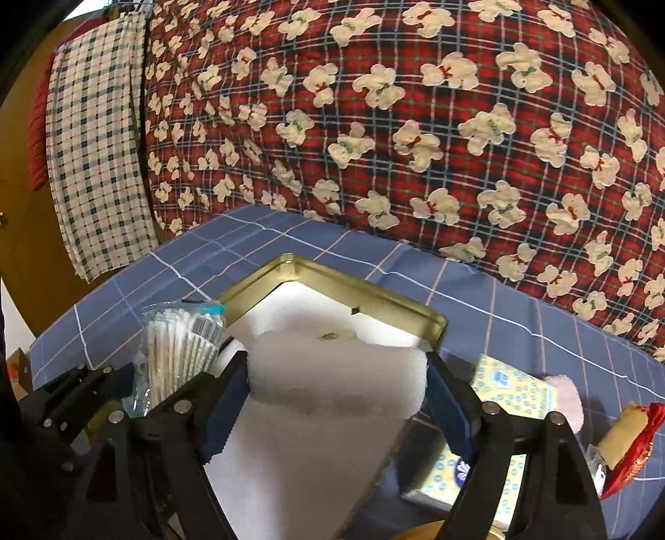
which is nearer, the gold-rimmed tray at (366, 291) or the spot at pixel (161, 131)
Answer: gold-rimmed tray at (366, 291)
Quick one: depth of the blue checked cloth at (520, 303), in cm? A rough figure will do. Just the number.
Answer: 31
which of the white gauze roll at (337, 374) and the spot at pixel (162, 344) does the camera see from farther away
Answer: spot at pixel (162, 344)
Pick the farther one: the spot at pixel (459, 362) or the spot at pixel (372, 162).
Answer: spot at pixel (372, 162)
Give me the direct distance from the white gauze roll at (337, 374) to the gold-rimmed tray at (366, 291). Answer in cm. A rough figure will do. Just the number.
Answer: 17
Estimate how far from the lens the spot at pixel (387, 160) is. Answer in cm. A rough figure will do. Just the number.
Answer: 34
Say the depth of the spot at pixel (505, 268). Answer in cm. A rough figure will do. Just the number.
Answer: 35
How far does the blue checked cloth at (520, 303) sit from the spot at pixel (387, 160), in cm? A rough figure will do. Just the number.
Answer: 29
